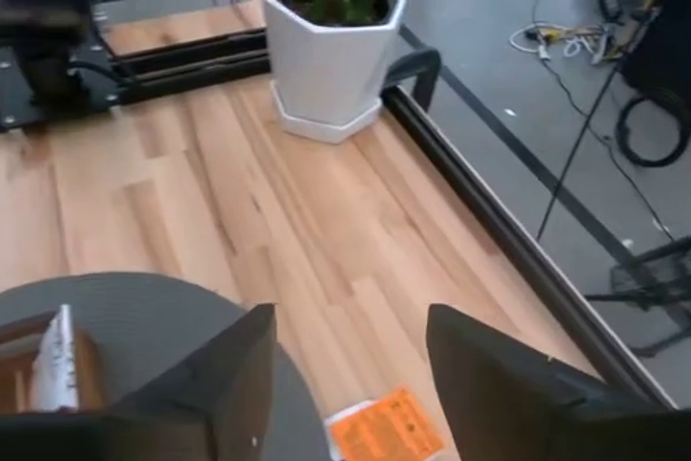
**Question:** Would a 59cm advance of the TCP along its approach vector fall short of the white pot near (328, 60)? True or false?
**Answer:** False.

